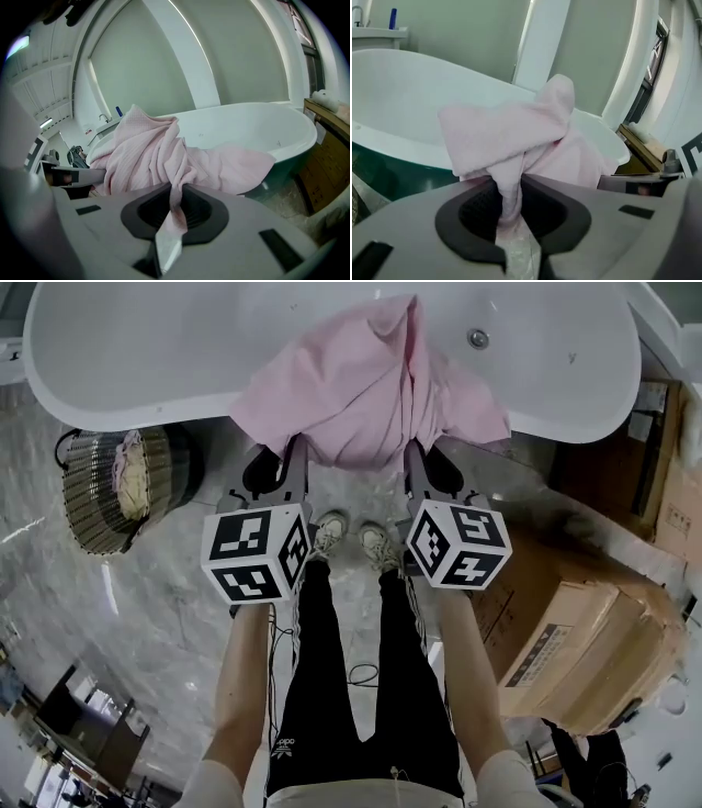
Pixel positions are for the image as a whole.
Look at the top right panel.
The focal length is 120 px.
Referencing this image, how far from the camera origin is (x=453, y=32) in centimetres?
50.9

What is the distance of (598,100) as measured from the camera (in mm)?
1072

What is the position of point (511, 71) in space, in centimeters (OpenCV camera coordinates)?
(-10.3, -50.7, 76.8)

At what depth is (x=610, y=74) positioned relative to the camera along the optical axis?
92.7 centimetres

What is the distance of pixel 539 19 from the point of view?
481mm

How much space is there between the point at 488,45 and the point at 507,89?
372mm

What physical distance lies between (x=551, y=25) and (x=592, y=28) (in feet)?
1.515

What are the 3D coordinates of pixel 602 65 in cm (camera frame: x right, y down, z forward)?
(70.8, -63.4, 86.1)

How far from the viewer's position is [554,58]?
77.5cm

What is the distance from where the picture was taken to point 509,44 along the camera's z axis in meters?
0.649

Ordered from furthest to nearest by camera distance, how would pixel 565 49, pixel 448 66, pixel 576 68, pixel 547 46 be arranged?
pixel 576 68 → pixel 565 49 → pixel 547 46 → pixel 448 66

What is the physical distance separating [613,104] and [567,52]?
2.319 feet

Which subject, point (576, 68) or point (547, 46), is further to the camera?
point (576, 68)

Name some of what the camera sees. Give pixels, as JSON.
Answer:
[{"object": "pink cloth", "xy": [511, 127]}]

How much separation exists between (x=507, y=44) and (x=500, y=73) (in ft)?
0.719

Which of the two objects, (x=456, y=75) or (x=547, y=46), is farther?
(x=547, y=46)

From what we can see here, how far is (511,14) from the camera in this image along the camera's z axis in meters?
0.518

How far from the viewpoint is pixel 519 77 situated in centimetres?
68.6
